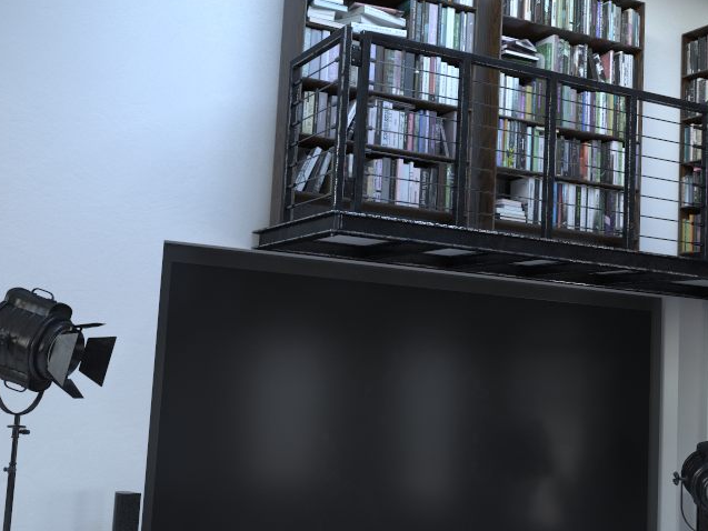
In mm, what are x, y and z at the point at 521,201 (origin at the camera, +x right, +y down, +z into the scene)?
(945, -361, 5600)

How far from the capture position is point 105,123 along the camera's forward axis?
475cm

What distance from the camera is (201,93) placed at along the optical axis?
4.99m

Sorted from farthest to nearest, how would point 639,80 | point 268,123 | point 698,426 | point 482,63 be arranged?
1. point 698,426
2. point 639,80
3. point 268,123
4. point 482,63

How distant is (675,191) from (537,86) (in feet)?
4.62

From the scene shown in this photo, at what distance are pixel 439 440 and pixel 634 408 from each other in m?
1.44

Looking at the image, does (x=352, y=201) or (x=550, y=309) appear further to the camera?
(x=550, y=309)

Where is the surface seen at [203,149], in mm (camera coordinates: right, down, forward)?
(-764, -591, 4973)

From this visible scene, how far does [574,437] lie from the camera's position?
6.06m

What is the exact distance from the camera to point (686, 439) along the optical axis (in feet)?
20.7

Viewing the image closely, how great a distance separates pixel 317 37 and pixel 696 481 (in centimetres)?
307

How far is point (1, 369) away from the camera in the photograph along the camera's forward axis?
12.7 ft

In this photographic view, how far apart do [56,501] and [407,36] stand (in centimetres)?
295

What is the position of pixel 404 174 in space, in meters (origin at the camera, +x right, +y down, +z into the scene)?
(0.26, -0.48, 5.20)

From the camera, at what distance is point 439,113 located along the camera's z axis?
216 inches

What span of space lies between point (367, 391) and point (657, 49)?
2.98 metres

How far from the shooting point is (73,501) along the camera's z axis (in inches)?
180

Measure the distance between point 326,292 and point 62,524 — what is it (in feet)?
5.91

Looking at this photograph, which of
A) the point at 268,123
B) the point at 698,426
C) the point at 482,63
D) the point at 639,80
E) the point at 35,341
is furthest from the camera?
the point at 698,426

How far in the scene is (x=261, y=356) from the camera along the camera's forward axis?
517 cm

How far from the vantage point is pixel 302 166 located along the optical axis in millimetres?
4945

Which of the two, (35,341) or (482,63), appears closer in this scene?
(35,341)

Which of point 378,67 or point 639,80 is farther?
point 639,80
